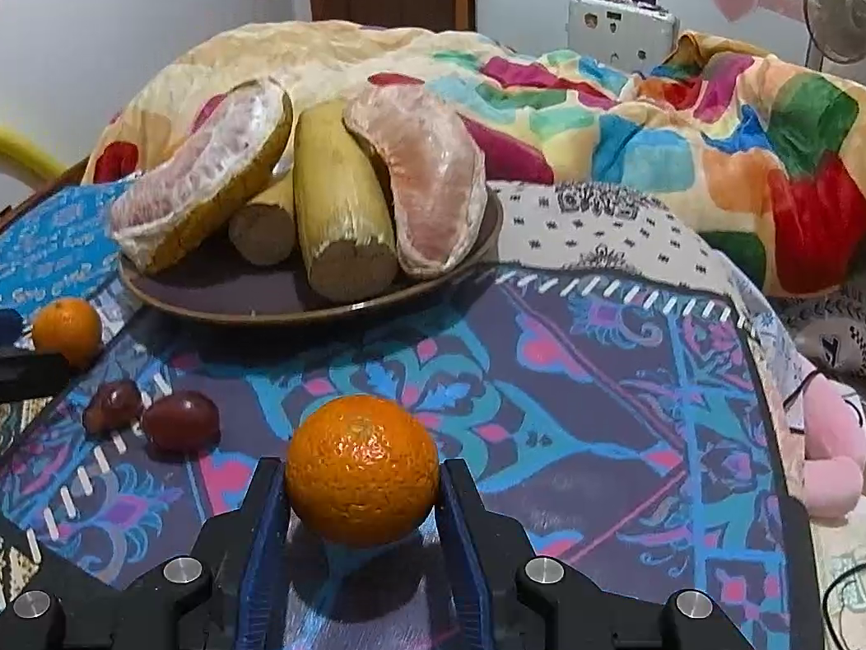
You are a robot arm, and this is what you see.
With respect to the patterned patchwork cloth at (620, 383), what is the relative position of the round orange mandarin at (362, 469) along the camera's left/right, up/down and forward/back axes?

9.6 cm to the left, then 1.3 cm down, then 6.6 cm back.

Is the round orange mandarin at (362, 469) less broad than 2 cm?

No.

